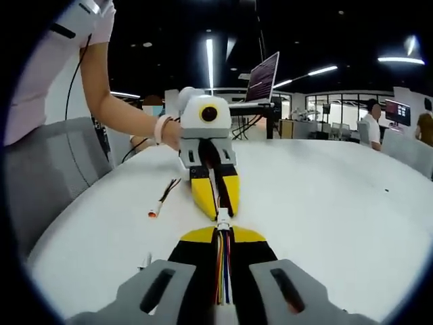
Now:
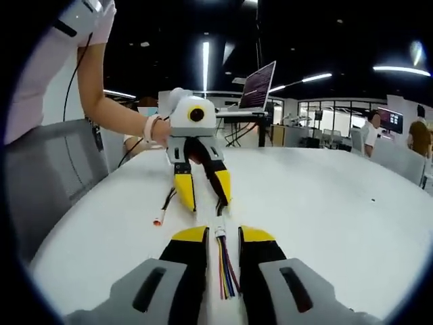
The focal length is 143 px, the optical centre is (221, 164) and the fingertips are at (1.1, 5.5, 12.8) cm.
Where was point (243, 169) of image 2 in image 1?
[250, 161]
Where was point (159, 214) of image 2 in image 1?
[155, 206]
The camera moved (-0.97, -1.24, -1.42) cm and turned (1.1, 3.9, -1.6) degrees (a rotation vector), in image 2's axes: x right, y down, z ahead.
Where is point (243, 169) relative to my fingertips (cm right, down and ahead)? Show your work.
Match in image 1: (250, 161)
Lens distortion: small
Corrected for the turn = (250, 161) rotated by (-1.1, -3.9, 1.6) degrees = (240, 164)
Shift in y = 164 - 169 = -5 px, too small to triangulate
Estimated depth ≈ 35.4 cm
Right of the camera ≈ 5.6 cm
Down from the camera ≈ 1.2 cm
Offset = (right, down, depth) - fingertips = (5.6, 1.2, 35.4) - (1.1, 5.5, 12.8) = (4.5, -4.3, 22.6) cm
Between the fingers? no
